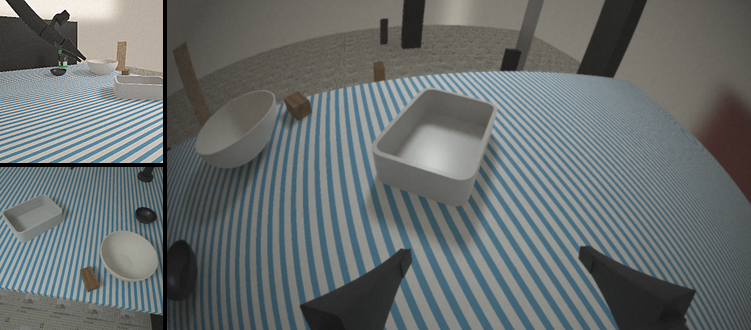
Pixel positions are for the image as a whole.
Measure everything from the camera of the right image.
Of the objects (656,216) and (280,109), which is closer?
(656,216)

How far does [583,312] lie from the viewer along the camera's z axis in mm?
220

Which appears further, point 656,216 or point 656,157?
point 656,157

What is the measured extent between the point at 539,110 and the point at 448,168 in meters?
0.30

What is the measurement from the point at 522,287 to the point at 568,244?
0.316 feet

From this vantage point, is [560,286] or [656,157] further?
[656,157]

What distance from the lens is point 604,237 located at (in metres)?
0.30

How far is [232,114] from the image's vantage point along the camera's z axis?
1.080 feet

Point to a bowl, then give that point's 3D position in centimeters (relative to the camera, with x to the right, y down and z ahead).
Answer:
[235, 127], at (-47.9, -8.5, 33.7)

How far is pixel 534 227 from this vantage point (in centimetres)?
30.6

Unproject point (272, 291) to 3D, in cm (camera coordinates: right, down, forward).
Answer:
(-22.8, 14.6, 19.0)

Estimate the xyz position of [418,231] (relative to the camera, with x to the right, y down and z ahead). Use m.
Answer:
(-0.051, 0.083, 0.282)

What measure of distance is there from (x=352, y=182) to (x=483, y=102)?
259 mm

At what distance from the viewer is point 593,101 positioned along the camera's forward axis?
65.3 cm

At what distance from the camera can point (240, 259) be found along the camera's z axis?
0.665 feet

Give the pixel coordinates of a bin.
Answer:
[435, 144]

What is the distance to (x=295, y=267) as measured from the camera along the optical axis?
0.22 metres

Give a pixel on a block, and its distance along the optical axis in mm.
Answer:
(298, 106), 391 mm

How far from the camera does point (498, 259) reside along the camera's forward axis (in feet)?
0.88

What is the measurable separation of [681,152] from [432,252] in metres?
0.87
